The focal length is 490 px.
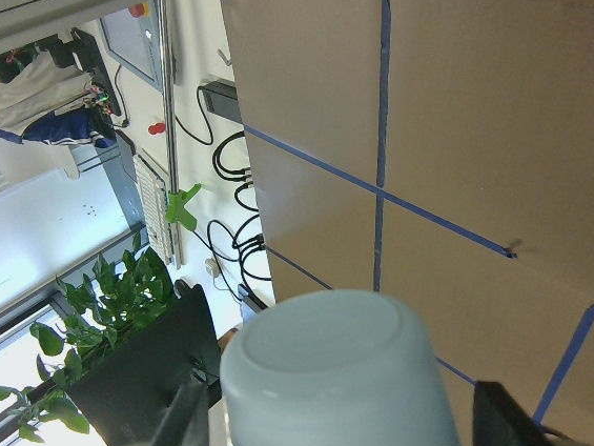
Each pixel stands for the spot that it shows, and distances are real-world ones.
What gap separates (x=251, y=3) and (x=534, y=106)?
325mm

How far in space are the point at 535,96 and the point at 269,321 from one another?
12.73 inches

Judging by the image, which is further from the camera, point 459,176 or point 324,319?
point 459,176

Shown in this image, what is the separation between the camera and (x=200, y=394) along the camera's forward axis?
0.445 ft

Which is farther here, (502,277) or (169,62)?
(169,62)

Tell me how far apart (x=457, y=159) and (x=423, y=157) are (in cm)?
3.9

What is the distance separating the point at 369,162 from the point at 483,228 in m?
0.143

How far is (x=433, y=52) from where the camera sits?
416mm

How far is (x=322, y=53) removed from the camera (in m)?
0.509

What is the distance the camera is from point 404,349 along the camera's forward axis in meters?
0.124

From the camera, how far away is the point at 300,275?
0.819 m

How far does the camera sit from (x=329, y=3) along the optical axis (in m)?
0.467

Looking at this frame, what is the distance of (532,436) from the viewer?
4.39 inches

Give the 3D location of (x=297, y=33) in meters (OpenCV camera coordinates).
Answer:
(0.000, -0.201, 0.518)

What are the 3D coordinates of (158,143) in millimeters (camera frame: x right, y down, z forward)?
(-317, -182, 1122)

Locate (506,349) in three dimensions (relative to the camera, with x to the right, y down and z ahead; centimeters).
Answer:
(23.9, 14.5, 55.5)

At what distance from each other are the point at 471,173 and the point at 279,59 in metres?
0.254

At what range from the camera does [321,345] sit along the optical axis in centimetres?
13.0

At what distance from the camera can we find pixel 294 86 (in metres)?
0.567

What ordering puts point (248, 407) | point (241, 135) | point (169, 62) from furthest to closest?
point (169, 62)
point (241, 135)
point (248, 407)

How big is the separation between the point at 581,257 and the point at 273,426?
0.395 metres

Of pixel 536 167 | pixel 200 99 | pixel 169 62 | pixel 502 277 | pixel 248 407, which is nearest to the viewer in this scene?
pixel 248 407
